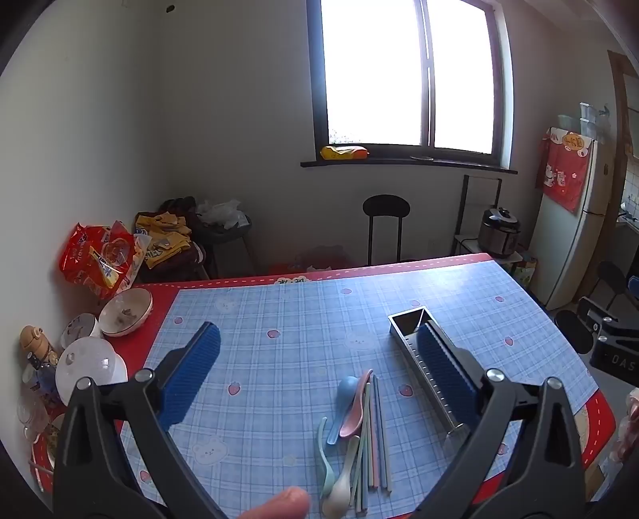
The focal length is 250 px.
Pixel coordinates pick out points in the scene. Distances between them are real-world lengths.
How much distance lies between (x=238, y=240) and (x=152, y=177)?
62.1 cm

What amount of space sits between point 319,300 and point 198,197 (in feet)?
3.415

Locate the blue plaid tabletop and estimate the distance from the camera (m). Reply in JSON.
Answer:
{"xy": [280, 319], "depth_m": 0.573}

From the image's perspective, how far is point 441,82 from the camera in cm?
115.8

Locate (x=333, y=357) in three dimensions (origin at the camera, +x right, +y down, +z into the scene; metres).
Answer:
(0.029, 0.207, 0.474)

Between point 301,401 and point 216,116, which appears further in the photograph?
point 216,116

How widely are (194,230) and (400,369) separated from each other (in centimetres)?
100.7

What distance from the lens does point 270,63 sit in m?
0.970

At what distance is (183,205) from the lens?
1080 millimetres

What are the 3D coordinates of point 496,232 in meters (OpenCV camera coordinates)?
(1.066, -0.148, 1.201)

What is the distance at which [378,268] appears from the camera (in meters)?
0.738

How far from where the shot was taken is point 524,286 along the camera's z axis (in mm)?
1480

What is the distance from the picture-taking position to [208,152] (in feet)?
3.786

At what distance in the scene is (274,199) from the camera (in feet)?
4.350

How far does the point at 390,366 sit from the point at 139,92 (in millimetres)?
1507

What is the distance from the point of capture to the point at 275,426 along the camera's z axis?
0.343 m

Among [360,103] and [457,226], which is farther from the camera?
[457,226]

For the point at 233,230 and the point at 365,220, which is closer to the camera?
the point at 233,230

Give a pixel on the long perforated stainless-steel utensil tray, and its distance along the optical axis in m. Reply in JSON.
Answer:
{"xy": [408, 325], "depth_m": 0.528}
